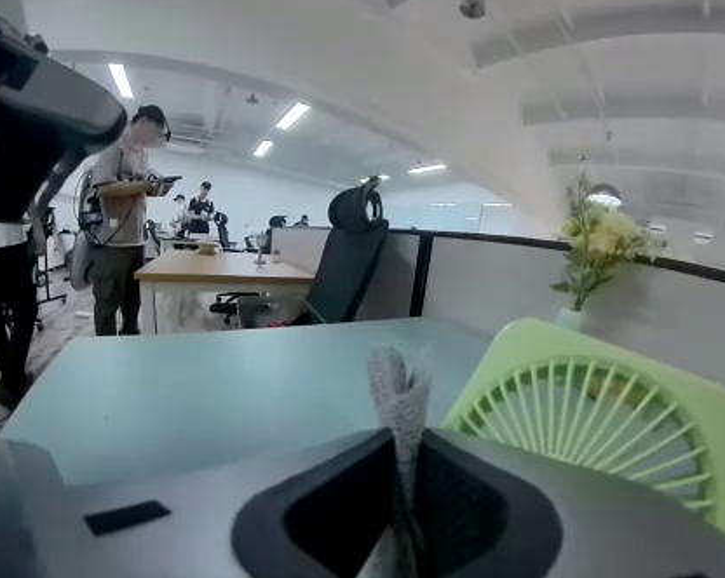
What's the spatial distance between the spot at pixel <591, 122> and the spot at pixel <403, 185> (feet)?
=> about 11.8 feet
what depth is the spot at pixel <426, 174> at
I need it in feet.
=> about 16.6 feet
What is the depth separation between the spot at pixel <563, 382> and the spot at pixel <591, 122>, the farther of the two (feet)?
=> about 8.1 feet
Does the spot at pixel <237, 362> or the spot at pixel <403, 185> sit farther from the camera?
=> the spot at pixel <403, 185>
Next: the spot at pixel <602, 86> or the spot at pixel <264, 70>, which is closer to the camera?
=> the spot at pixel <264, 70>
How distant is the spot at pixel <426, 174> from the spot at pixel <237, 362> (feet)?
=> about 18.1 feet
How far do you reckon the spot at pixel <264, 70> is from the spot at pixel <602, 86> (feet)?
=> about 12.7 feet
